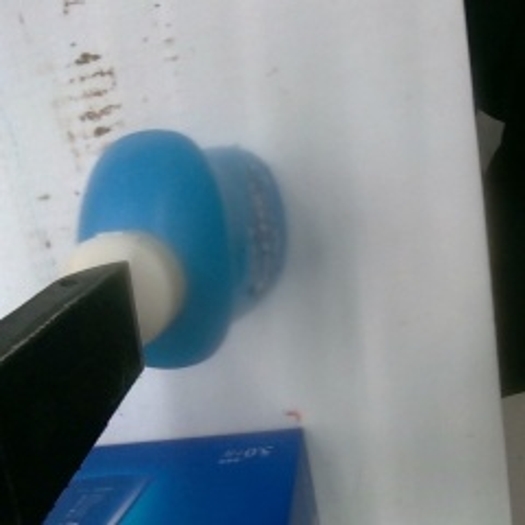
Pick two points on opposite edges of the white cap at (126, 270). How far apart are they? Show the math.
Physical span ≈ 3.1 cm
Opposite edges: (90, 239), (176, 313)
Apparent span = √((176 - 90)² + (313 - 239)²) = 113 px
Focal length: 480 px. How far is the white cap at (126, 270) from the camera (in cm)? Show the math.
Distance from the camera = focal length × physical span / apparent span = 480 × 3.1 / 113 = 13.2 cm
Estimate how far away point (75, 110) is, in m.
0.31
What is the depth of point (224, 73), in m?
0.30
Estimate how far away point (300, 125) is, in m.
0.30
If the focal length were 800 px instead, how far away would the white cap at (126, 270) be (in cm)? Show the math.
Distance from the camera = focal length × physical span / apparent span = 800 × 3.1 / 113 = 21.9 cm
